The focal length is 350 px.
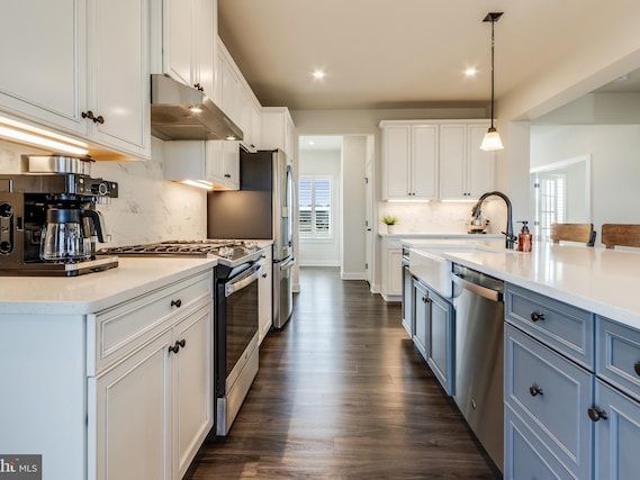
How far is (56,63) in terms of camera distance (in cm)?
112

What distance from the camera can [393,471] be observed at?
5.09 feet

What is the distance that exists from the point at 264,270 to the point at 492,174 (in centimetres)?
355

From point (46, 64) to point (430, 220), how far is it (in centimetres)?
477

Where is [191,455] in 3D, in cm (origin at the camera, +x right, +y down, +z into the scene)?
(-52, 88, 145)

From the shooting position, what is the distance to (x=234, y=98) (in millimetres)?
3120

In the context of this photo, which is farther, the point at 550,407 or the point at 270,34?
the point at 270,34

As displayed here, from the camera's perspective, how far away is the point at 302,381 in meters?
2.41

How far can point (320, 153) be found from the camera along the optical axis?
873cm

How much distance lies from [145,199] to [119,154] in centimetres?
74

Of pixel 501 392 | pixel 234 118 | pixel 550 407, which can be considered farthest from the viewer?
pixel 234 118

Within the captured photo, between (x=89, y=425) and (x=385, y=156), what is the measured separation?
15.0 feet

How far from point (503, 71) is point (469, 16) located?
132 centimetres

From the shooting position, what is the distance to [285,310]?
12.1 ft

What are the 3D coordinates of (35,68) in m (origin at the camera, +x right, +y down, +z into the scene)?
(-0.83, -0.50, 1.04)

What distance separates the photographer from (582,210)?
728 centimetres

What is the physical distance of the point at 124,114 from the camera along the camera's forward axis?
1473 millimetres

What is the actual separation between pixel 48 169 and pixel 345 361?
2.25m

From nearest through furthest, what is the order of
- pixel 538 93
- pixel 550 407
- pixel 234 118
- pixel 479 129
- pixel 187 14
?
pixel 550 407 → pixel 187 14 → pixel 234 118 → pixel 538 93 → pixel 479 129

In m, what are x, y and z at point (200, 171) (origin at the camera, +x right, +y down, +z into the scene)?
(-0.84, -0.48, 2.49)

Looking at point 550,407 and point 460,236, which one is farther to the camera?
point 460,236

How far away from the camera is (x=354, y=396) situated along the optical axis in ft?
7.23

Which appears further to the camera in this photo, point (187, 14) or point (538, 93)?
point (538, 93)
